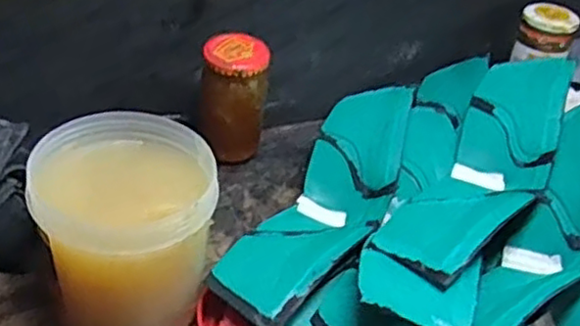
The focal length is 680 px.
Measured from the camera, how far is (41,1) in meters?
0.61

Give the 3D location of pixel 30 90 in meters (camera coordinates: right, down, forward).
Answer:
(-0.246, -0.069, 0.642)

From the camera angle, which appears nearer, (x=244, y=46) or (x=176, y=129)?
(x=176, y=129)

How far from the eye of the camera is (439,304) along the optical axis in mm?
436

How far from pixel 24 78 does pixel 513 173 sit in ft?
1.47

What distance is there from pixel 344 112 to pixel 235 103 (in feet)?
0.34

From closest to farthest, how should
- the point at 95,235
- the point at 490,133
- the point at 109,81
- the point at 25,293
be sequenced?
the point at 95,235
the point at 25,293
the point at 490,133
the point at 109,81

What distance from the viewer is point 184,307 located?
48.6cm

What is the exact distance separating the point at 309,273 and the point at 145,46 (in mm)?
298

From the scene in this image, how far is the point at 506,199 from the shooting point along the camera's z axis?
53.0cm

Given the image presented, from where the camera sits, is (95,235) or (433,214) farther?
(433,214)

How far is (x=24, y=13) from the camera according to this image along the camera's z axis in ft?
1.99

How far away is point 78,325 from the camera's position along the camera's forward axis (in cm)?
45.8

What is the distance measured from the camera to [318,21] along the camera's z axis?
718 mm

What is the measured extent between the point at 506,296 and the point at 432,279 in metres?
0.05

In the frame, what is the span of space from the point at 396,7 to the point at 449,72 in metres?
0.10

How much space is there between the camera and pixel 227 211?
2.010 feet

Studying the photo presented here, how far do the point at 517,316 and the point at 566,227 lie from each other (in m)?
0.12

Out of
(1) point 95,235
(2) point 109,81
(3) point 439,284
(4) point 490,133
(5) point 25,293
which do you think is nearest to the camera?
(1) point 95,235

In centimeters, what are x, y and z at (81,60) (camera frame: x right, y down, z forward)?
(-19.8, -9.8, 64.6)

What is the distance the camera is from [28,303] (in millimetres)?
497

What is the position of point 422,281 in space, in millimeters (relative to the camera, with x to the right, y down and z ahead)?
(87, 78, 450)

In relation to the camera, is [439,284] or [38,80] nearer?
[439,284]
